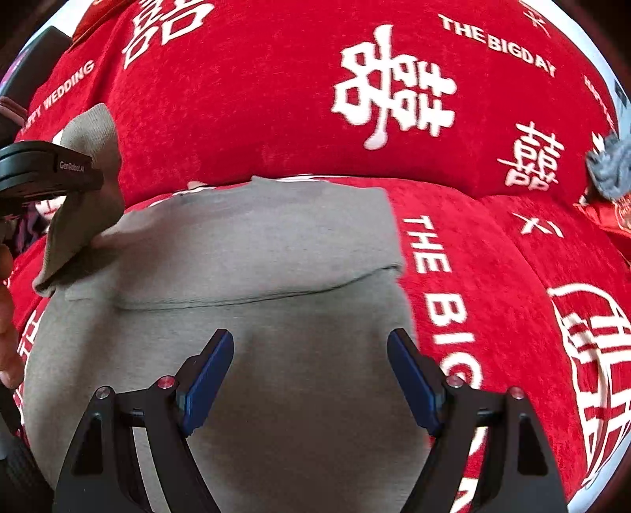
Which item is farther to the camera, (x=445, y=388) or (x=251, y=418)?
(x=251, y=418)

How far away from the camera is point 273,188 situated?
31.5 cm

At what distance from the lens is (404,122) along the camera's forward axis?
28.1cm

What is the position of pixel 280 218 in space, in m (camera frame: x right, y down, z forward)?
(-0.030, -0.053, 0.247)

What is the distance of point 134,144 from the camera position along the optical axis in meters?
0.308

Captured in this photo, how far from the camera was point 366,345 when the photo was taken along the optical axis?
0.138 meters

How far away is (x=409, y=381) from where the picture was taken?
0.276 feet

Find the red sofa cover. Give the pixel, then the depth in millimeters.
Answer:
(276, 118), 294 millimeters

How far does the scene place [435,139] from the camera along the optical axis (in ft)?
0.964

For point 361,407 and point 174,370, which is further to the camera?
point 174,370

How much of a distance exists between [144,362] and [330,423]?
13.5 cm

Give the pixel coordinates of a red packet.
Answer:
[607,221]

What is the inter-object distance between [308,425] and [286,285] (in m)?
0.097

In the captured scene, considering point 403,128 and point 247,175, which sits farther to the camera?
point 247,175

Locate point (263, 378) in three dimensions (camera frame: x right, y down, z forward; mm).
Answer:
(-27, 65, 131)

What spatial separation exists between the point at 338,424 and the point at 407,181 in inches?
14.09

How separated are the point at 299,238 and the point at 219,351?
142 mm

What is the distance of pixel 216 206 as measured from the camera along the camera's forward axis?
0.297m

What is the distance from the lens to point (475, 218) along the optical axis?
272 millimetres

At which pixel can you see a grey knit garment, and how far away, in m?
(252, 253), 0.208 m
